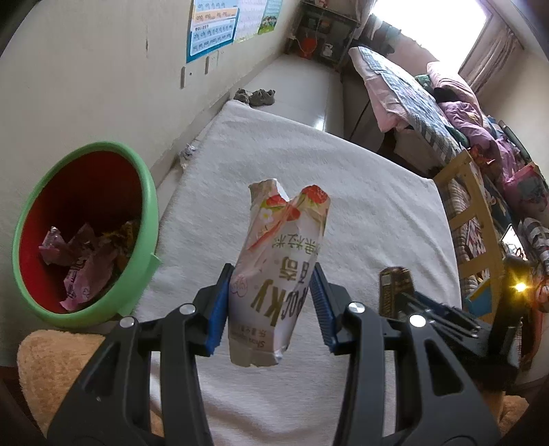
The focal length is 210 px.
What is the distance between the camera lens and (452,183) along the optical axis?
546mm

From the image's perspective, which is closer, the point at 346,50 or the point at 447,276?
the point at 447,276

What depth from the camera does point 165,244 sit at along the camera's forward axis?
206 millimetres

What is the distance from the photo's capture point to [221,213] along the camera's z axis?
0.242 metres

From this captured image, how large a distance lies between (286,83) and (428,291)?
161.4 cm

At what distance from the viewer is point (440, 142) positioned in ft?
1.782

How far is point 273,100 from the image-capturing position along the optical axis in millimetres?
1149

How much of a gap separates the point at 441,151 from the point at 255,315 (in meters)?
0.819

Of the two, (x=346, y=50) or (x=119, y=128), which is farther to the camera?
(x=346, y=50)

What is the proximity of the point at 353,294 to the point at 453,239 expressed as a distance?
509 mm

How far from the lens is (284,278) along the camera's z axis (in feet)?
0.295

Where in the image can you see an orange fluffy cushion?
[51,360]

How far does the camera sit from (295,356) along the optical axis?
182mm

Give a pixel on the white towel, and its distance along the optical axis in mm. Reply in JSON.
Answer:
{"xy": [360, 213], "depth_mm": 301}

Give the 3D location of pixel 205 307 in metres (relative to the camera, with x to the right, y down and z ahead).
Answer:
(-0.028, 0.038, 0.078)

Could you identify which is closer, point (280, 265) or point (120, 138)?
point (280, 265)

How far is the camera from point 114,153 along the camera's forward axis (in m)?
0.236

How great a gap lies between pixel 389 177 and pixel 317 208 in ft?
1.110

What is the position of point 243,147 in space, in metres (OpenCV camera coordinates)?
(-0.045, -0.102, 0.302)
